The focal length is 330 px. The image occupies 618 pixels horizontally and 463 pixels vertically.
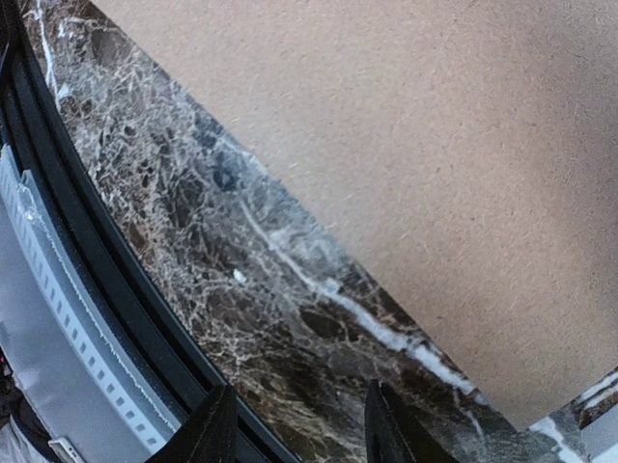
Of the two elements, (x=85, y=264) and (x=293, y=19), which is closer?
(x=293, y=19)

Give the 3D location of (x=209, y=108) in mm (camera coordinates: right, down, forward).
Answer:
(-29, -39, 97)

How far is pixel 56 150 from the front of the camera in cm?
14.9

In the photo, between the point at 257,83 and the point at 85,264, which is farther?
the point at 85,264

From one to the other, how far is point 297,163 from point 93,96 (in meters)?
0.111

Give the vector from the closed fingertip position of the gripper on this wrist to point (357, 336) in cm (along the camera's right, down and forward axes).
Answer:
(1.7, -2.1, 0.2)

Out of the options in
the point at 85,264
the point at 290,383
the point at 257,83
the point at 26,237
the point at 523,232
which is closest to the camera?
the point at 523,232

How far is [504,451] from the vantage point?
8.1 cm

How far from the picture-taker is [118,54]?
0.112m

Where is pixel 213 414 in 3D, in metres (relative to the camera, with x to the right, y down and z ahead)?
(-0.022, 0.046, 0.074)

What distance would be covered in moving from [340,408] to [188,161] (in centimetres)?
10.1

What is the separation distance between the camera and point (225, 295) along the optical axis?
113 mm

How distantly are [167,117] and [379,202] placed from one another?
79 mm

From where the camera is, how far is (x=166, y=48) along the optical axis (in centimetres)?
10.0

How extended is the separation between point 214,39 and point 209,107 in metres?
0.023

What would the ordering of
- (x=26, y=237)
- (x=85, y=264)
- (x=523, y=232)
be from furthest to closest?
(x=26, y=237)
(x=85, y=264)
(x=523, y=232)

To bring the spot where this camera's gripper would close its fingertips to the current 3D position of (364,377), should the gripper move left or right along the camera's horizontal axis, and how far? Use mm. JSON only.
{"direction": "right", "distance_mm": 20}

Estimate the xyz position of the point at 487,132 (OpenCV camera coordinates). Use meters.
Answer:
(0.045, -0.024, 0.068)

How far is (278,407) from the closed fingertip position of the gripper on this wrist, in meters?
0.029

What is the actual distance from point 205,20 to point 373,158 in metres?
0.073

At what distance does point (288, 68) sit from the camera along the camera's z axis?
85 millimetres

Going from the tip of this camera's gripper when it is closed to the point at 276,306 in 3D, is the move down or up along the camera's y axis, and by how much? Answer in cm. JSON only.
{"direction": "up", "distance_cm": 2.8}

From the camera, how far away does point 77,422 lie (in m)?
0.247

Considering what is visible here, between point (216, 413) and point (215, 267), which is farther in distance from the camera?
point (215, 267)

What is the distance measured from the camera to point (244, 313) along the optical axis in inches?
4.39

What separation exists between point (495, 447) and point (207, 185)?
0.439 ft

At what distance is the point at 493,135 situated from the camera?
0.067 metres
